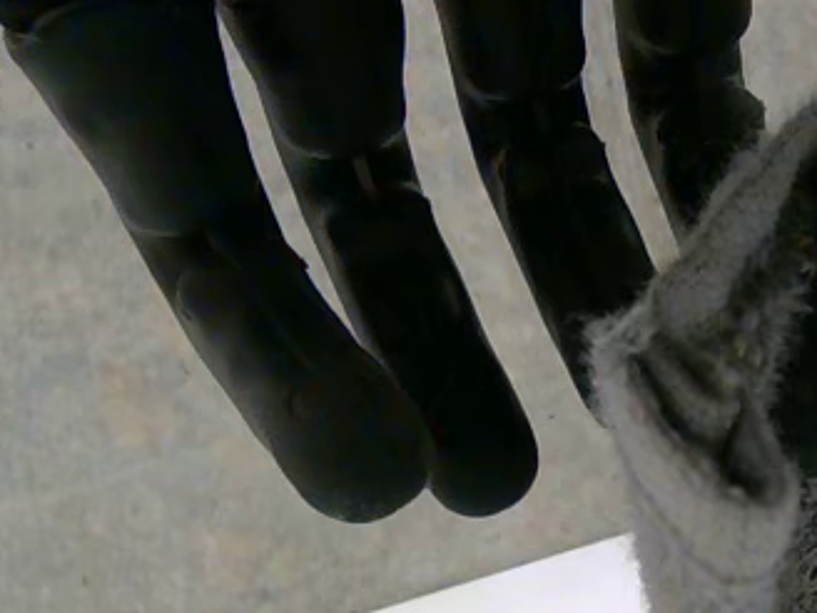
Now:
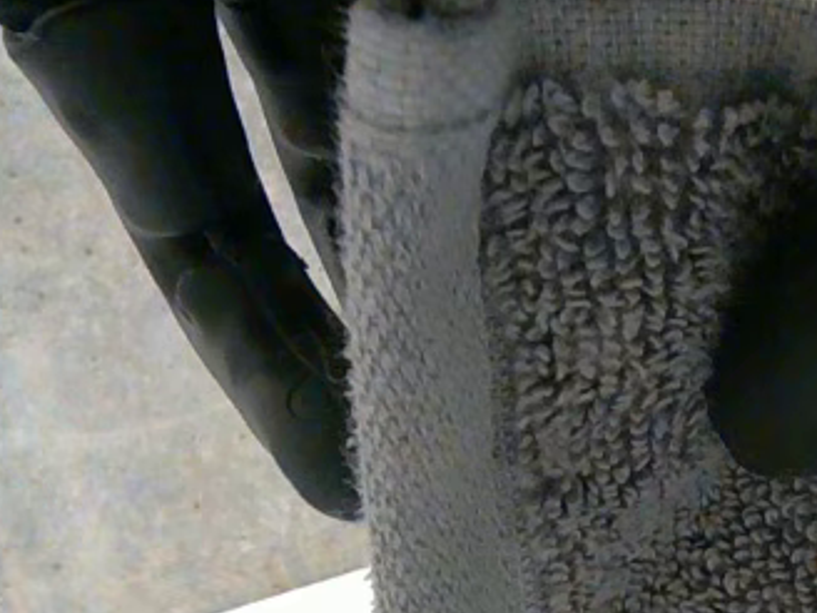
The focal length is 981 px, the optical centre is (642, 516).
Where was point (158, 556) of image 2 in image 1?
out of view
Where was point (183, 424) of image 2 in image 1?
[72, 497]
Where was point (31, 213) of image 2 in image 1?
out of view
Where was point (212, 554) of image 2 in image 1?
out of view
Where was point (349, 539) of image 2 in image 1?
out of view
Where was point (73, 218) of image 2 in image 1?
out of view
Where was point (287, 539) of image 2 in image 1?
out of view
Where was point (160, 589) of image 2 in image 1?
out of view
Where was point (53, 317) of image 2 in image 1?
out of view
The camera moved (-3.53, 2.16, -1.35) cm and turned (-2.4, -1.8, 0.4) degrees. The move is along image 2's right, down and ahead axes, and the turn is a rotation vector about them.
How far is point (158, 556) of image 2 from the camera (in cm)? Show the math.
Same point in image 1: out of view, so can't triangulate
Depth: about 58.0 cm
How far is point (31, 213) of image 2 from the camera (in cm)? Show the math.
Same point in image 1: out of view, so can't triangulate
Depth: about 52.0 cm
